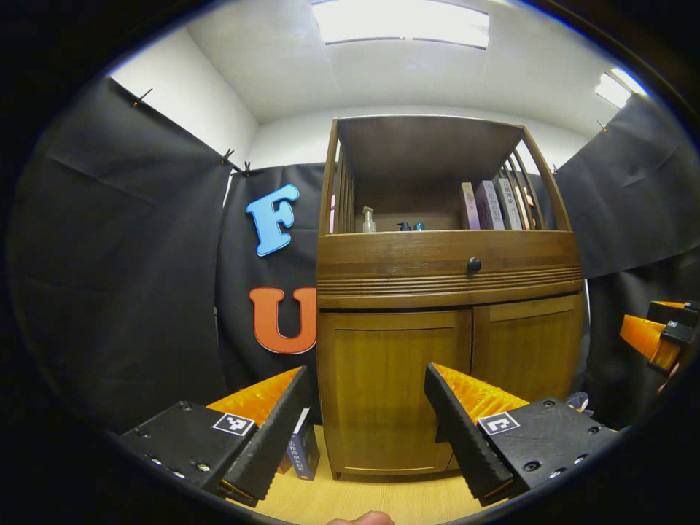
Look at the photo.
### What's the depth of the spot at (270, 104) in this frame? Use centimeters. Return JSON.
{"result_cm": 159.9}

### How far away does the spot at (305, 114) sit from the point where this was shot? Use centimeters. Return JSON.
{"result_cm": 172.4}

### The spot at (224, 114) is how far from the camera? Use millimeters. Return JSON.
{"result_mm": 1295}

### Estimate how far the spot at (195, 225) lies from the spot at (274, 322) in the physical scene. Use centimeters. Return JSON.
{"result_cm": 52.2}

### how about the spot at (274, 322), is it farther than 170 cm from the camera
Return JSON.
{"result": false}

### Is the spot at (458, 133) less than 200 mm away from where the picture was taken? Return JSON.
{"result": false}

